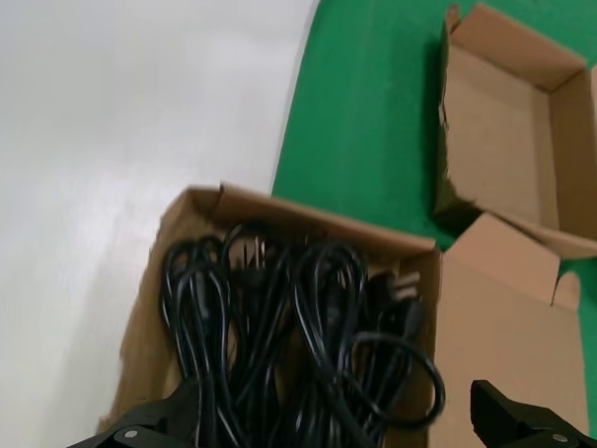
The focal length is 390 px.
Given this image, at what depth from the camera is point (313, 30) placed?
1.326 ft

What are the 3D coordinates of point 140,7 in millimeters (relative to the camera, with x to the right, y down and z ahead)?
(-141, -194, 347)

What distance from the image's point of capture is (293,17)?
403mm

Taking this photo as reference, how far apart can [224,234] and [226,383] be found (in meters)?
0.113

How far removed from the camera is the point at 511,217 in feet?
1.147

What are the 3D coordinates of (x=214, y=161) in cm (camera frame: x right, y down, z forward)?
(-7.1, -5.3, 33.0)

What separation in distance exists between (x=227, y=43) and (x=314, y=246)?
0.221 m

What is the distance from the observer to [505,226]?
0.339 metres

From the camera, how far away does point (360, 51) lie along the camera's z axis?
16.47 inches

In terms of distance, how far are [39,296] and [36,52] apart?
191 millimetres

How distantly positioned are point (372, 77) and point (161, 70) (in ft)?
0.704

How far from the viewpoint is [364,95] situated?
0.404 meters

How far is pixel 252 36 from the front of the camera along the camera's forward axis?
1.242 feet

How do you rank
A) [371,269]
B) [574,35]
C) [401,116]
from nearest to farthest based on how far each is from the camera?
[371,269]
[401,116]
[574,35]

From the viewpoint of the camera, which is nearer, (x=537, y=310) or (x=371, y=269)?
(x=371, y=269)

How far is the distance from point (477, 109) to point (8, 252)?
47.7 centimetres

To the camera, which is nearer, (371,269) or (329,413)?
(329,413)

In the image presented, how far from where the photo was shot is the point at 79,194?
287 mm

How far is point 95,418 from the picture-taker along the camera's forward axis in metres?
0.251

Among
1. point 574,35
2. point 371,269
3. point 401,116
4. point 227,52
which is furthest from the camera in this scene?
point 574,35

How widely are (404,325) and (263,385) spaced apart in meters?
0.111

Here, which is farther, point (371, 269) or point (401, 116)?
point (401, 116)

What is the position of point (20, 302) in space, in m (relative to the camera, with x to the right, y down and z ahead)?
(-0.184, 0.052, 0.255)
